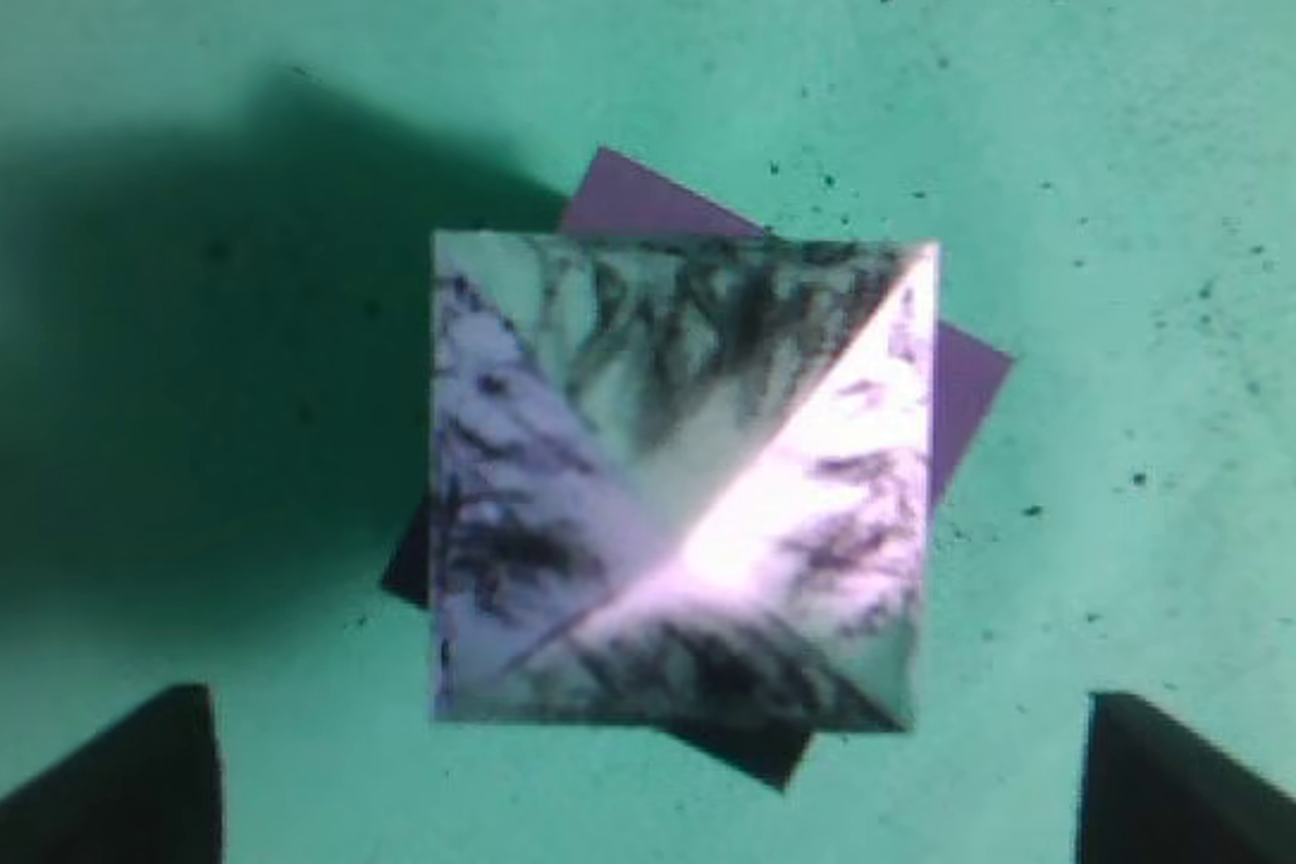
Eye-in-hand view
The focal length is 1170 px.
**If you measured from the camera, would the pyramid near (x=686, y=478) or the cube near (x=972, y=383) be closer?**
The pyramid is closer.

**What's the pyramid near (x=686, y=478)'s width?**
Roughly 5.1cm.

